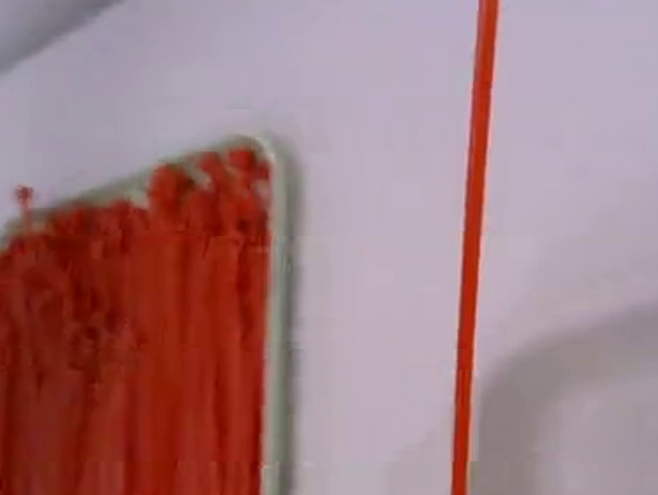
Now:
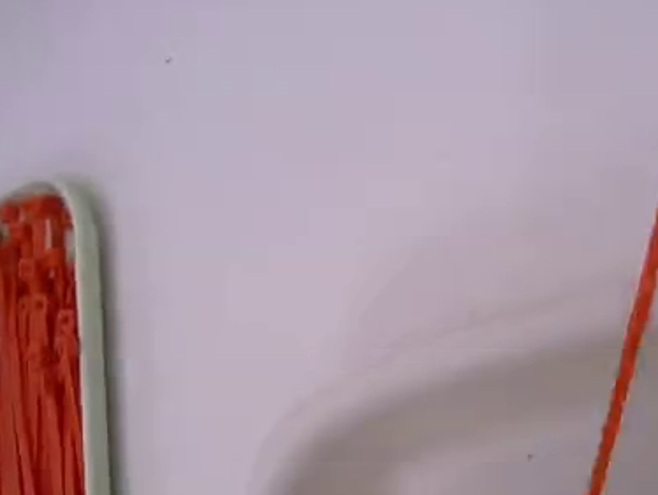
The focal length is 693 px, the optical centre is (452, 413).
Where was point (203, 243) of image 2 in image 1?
[389, 200]
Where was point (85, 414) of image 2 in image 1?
[271, 339]
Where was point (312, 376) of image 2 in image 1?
[484, 319]
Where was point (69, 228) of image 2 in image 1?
[265, 177]
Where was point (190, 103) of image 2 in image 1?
[387, 77]
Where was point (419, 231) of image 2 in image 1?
[597, 202]
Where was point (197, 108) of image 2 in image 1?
[394, 82]
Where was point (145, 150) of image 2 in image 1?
[339, 115]
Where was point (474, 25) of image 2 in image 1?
out of view
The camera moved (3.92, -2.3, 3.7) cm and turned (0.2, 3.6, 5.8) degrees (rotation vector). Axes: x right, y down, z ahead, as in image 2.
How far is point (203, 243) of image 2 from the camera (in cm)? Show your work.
In image 1: (389, 200)
Lens distortion: small
With the camera's turn undone = (389, 200) rotated by (-0.2, -3.6, -5.8) degrees = (324, 211)
Disparity in x = 324 - 203 = 121 px
Pixels from centre = 324 - 452 = -128 px
Depth = (focal length * move right - pixels from centre * move ahead) / disparity = (693 * 3.92 - (-128) * 3.7) / 121 = (2716.56 - (-473.6)) / 121 = 3190.16 / 121 = 26.4 cm
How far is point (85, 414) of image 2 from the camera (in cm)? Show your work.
In image 1: (271, 339)
Lens distortion: small
With the camera's turn undone = (271, 339) rotated by (-0.2, -3.6, -5.8) degrees = (217, 361)
Disparity in x = 217 - 85 = 132 px
Pixels from centre = 217 - 452 = -235 px
Depth = (focal length * move right - pixels from centre * move ahead) / disparity = (693 * 3.92 - (-235) * 3.7) / 132 = (2716.56 - (-869.5)) / 132 = 3586.06 / 132 = 27.2 cm
